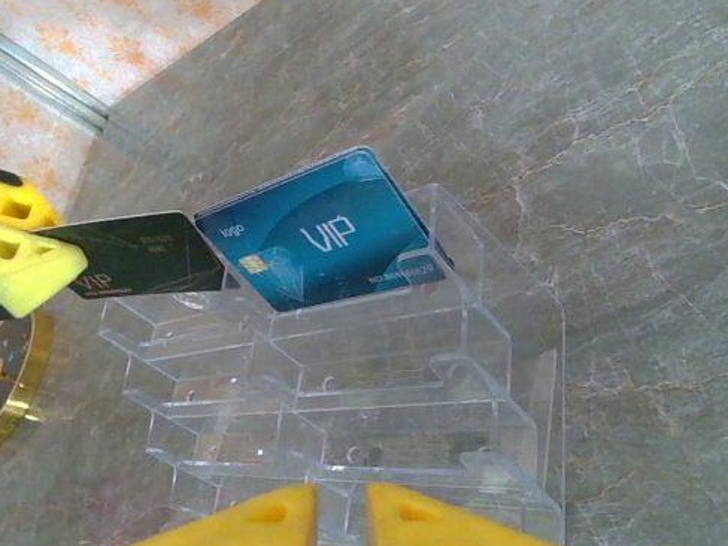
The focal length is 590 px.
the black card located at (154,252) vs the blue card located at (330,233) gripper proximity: The blue card.
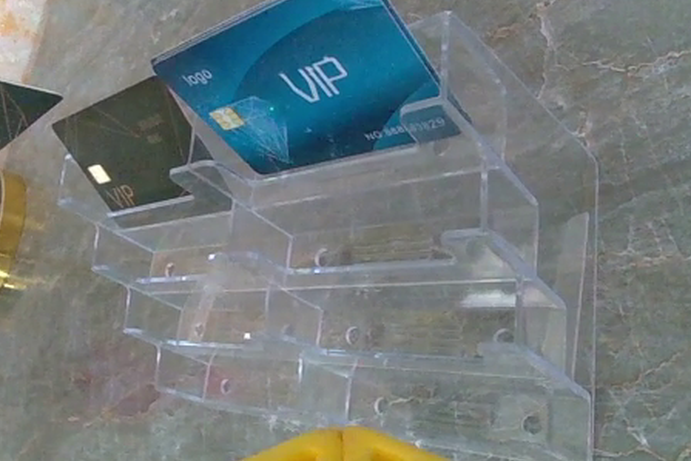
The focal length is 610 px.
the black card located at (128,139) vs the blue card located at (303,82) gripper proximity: The blue card.
